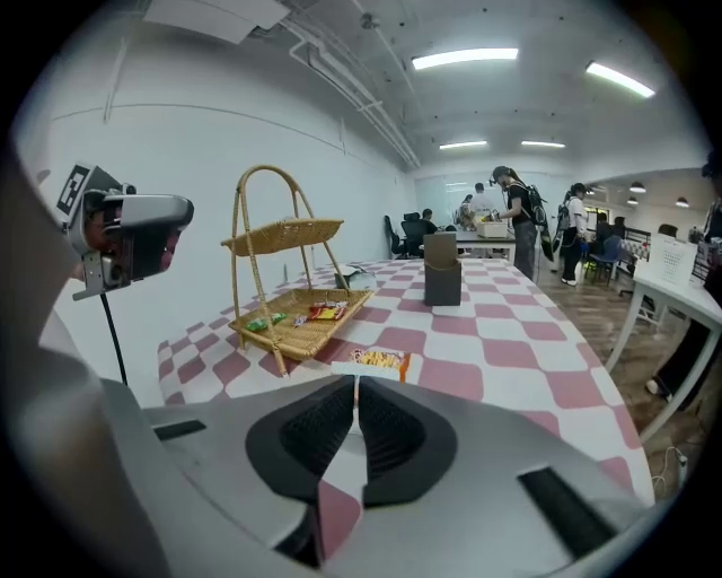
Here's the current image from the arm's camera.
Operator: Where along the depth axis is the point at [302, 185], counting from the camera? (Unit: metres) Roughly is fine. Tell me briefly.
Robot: Approximately 1.5 m.
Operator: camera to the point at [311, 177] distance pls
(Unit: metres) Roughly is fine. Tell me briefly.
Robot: It's 1.6 m away.
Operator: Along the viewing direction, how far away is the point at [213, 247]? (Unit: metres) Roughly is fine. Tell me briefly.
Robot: Around 0.9 m.
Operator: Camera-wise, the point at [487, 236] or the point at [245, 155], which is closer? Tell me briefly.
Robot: The point at [245, 155] is closer.
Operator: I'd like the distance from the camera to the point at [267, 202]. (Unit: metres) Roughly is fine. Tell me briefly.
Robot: Looks like 1.2 m.
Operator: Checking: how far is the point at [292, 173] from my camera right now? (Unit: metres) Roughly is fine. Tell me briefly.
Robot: 1.4 m, roughly.
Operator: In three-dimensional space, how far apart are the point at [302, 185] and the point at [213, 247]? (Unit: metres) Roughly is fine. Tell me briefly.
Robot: About 1.0 m, straight-line.
